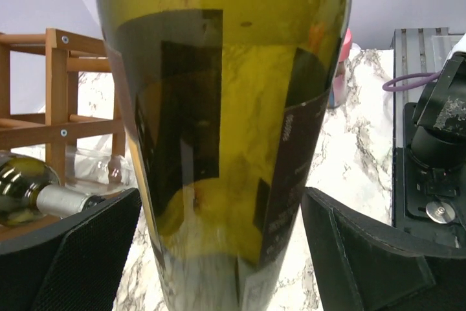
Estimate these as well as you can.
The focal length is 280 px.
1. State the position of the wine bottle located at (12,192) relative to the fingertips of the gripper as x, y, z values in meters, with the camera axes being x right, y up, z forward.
(-0.209, -0.014, 0.122)
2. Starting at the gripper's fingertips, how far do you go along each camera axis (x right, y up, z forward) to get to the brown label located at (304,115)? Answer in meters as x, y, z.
(0.029, 0.032, -0.062)
